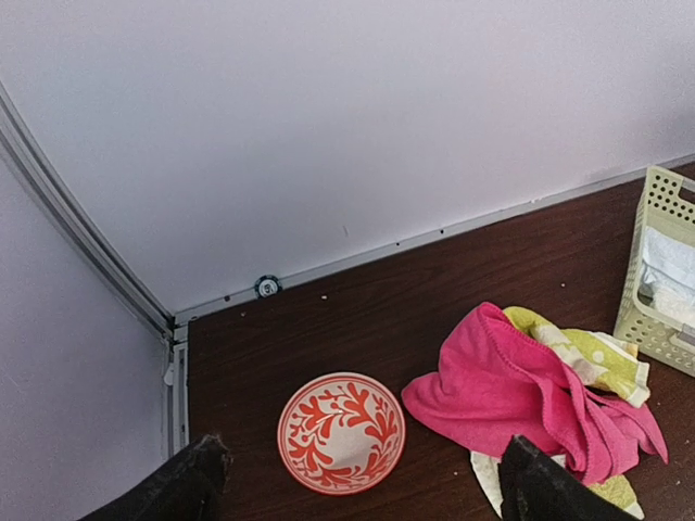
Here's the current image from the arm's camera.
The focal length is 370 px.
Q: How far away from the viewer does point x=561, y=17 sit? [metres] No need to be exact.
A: 0.33m
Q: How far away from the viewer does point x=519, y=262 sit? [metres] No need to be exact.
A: 0.45m
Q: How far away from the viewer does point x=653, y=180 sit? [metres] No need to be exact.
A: 0.41m
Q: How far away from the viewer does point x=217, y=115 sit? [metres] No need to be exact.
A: 0.34m
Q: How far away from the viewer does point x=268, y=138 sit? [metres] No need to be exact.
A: 0.38m
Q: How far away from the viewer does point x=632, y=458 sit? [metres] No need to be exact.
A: 0.22m
